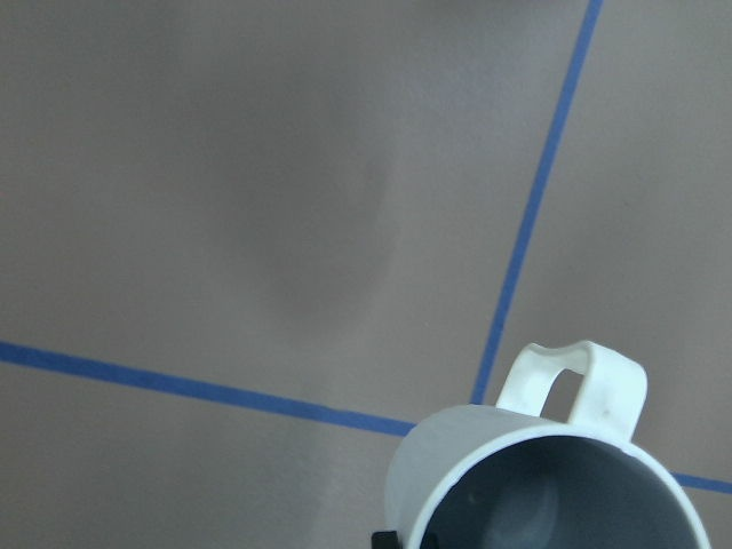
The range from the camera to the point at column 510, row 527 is 8.1 in.
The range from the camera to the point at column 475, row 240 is 13.2 in.
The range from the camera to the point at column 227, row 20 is 10.6 in.
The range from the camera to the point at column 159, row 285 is 10.9 in.
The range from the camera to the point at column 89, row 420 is 10.9 in.
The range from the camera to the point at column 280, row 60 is 11.1 in.
